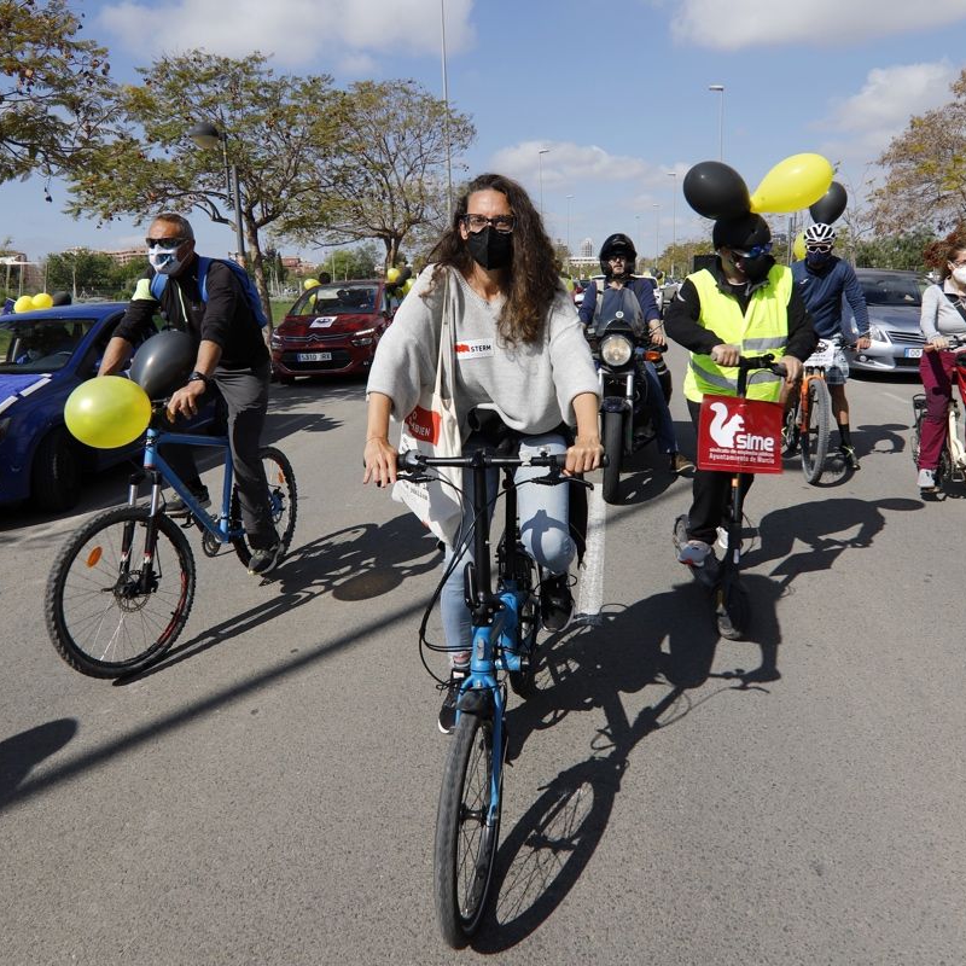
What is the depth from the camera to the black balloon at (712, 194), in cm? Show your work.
Edges: (682, 191), (749, 191)
Physical span across the line of sight ≈ 29.2 cm
Span in pixels = 749 − 682 = 67 px
Focal length ≈ 920 px
Depth = focal length × physical span / span in pixels = 920 × 29.2 / 67 = 401.0 cm
